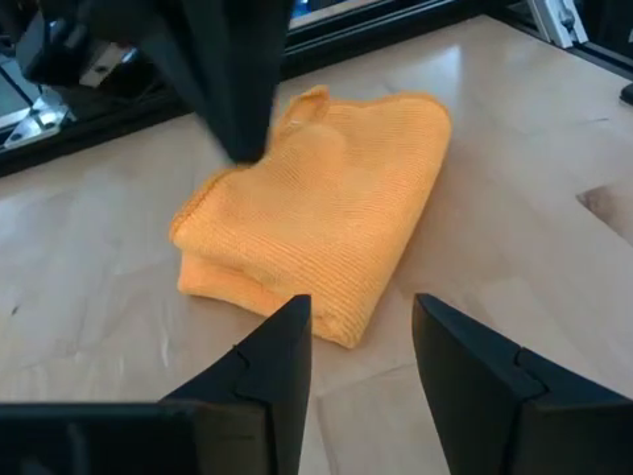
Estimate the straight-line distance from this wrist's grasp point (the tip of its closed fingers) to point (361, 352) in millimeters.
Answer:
62

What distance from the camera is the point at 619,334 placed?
0.144m

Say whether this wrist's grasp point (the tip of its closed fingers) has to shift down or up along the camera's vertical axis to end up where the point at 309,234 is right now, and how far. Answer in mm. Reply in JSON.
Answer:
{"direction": "up", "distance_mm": 21}

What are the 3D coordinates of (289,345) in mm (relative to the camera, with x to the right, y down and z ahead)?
(-5, 19, 76)

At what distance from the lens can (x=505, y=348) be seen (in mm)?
73

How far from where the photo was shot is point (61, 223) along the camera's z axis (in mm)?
299

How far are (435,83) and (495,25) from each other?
10.6 centimetres

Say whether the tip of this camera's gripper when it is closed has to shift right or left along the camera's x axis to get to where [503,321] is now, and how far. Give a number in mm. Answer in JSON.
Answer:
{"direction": "right", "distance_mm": 58}

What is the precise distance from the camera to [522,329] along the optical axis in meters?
0.155

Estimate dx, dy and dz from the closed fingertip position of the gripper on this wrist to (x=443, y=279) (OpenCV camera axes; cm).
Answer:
(4.2, -0.2, 7.2)

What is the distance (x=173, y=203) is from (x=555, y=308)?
0.226m

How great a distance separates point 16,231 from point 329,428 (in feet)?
0.921

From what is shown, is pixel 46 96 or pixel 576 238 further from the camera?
pixel 46 96

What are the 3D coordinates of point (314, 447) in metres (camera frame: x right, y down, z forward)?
(-0.001, 0.071, 0.143)

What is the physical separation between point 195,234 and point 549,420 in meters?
0.160

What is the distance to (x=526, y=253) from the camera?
0.587 ft

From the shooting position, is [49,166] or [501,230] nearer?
[501,230]

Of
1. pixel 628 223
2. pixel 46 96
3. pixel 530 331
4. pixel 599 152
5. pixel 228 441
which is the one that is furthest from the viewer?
pixel 46 96

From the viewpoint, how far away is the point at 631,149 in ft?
0.685

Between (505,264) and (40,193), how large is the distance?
34.6 centimetres

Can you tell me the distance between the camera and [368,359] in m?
0.162

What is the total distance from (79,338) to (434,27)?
1.217 ft

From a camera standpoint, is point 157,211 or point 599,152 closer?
point 599,152

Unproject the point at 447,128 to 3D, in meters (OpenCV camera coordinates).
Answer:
(0.070, -0.058, 0.226)

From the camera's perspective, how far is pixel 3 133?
41.5 centimetres

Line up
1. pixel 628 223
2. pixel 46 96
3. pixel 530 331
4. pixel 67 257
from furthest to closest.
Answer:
pixel 46 96 > pixel 67 257 > pixel 628 223 > pixel 530 331

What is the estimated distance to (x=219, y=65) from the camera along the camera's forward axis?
0.482ft
